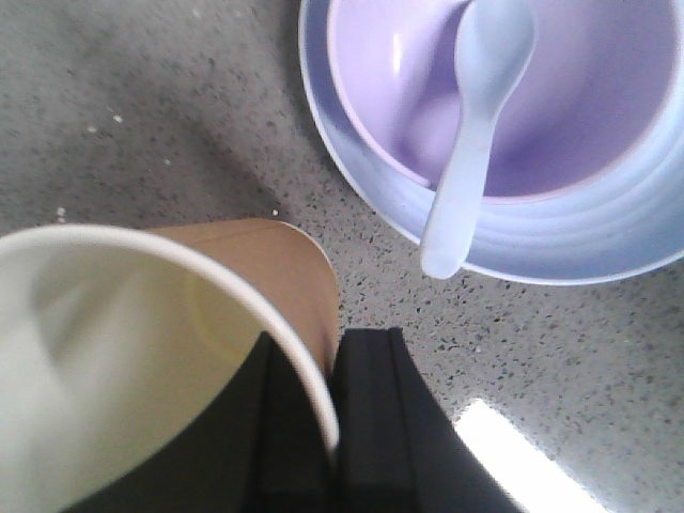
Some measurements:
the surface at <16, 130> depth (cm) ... 27.2
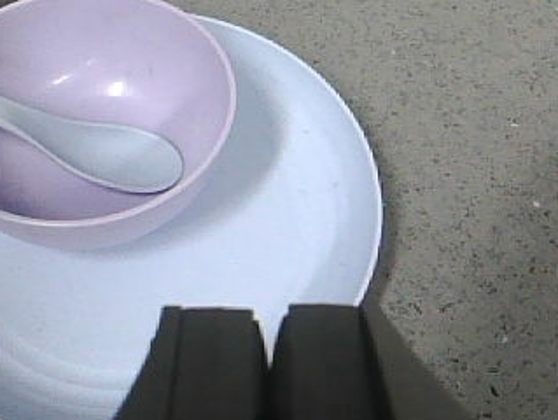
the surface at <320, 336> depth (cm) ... 10.8
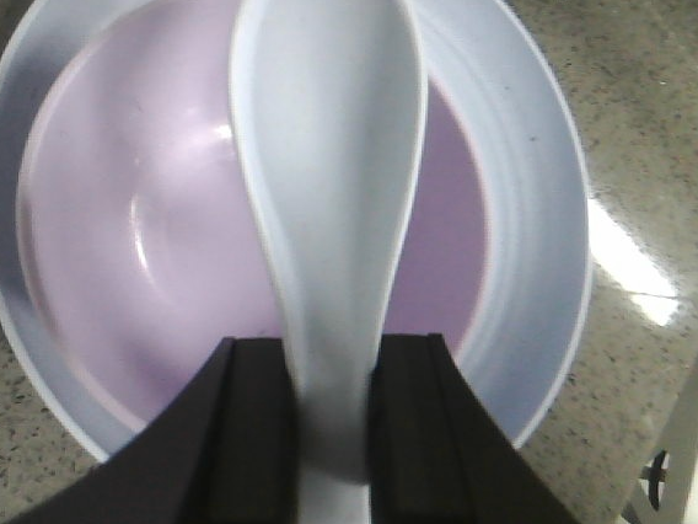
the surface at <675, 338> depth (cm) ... 31.1
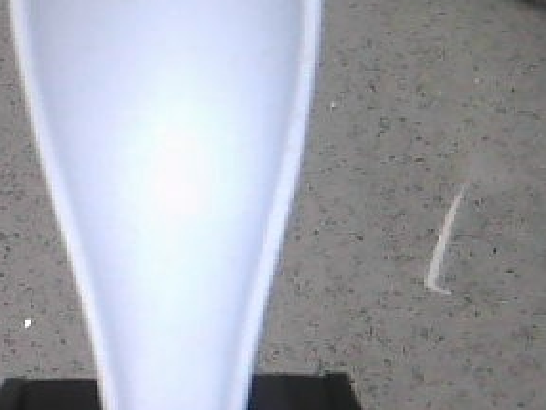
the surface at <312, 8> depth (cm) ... 10.0
